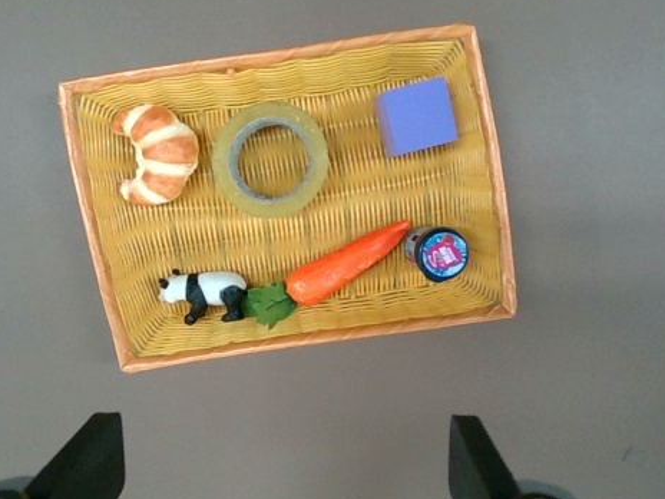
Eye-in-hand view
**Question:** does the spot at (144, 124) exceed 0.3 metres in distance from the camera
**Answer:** Yes

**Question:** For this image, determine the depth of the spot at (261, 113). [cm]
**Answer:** 52.5 centimetres

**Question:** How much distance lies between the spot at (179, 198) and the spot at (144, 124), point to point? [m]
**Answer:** 0.089 metres

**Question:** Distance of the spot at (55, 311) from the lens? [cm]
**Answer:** 59.7 centimetres

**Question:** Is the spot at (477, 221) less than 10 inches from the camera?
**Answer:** No

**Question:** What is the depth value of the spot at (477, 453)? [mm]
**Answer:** 129 millimetres

